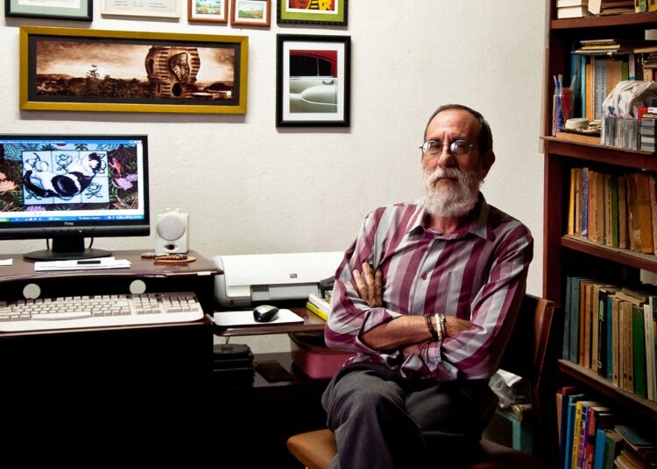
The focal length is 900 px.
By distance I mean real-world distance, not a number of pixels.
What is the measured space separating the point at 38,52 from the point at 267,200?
94 cm

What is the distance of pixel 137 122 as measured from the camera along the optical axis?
3109mm

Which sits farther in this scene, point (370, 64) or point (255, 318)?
point (370, 64)

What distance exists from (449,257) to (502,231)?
0.15 metres

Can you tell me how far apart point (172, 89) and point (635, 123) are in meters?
1.56

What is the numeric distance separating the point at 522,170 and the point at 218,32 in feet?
4.32

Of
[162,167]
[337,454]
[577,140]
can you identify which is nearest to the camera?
[337,454]

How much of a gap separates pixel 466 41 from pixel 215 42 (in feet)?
3.18

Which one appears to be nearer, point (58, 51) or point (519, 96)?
point (58, 51)

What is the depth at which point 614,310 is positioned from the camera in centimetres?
263

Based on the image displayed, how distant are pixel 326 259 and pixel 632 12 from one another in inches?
48.9

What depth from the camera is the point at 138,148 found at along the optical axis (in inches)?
111

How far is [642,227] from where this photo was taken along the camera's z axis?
2.55 m

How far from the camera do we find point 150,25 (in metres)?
3.08

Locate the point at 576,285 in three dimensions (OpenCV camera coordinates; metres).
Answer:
(0.78, 0.16, 2.81)

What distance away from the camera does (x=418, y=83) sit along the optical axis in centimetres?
340

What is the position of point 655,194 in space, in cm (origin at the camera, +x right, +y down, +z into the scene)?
(92, -11, 251)

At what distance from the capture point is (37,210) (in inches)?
108

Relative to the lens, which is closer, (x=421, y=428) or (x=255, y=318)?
(x=421, y=428)

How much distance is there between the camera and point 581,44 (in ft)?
9.03

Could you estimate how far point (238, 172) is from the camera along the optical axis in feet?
10.6

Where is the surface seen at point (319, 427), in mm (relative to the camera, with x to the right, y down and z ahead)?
(-31, 642, 2979)

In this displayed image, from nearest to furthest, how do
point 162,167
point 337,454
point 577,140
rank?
point 337,454 < point 577,140 < point 162,167
